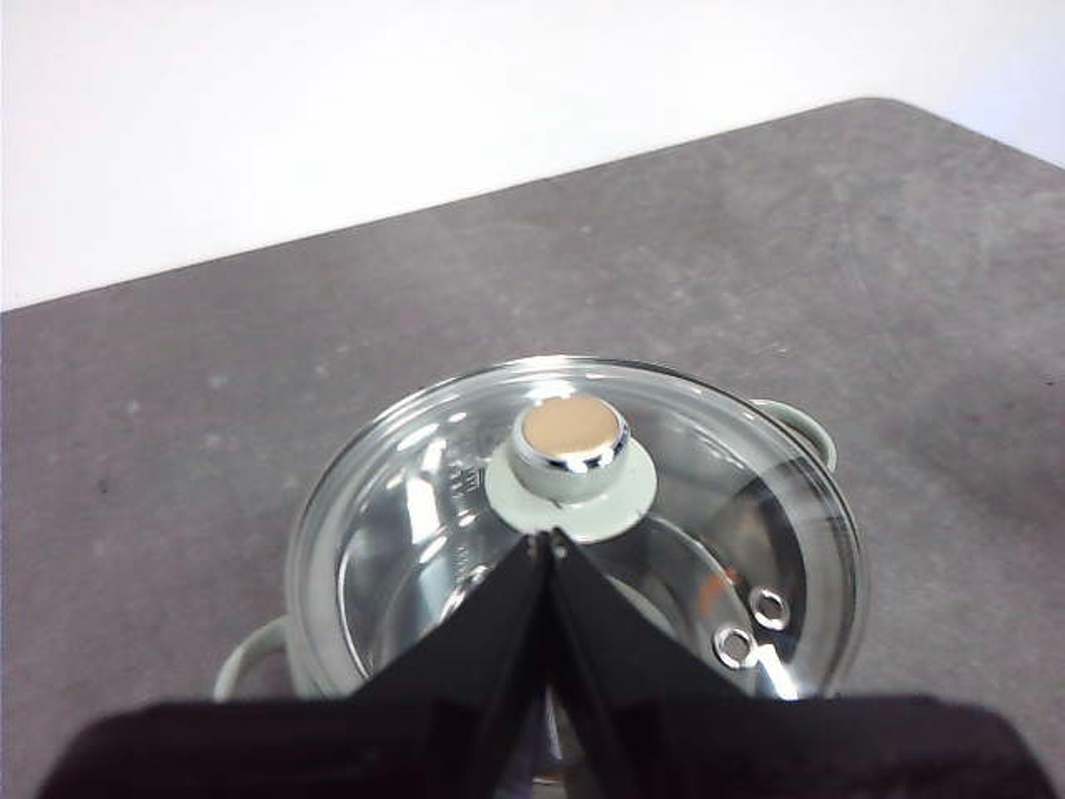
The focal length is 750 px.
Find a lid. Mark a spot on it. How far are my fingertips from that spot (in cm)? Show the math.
Where the fingertips would meet: pixel (544, 553), depth ≈ 13.3 cm
Lid: pixel (704, 508), depth ≈ 39.3 cm
Ahead = object depth - fingertip depth = 39.3 - 13.3 = 26.0 cm
Right of the fingertips ≈ 8.3 cm
Down from the fingertips ≈ 2.9 cm
Total distance = √(ahead² + right² + down²) = √(26.0² + 8.3² + 2.9²) = 27.4 cm
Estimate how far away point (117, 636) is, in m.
0.443
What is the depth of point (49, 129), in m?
0.631
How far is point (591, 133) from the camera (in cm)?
88.4
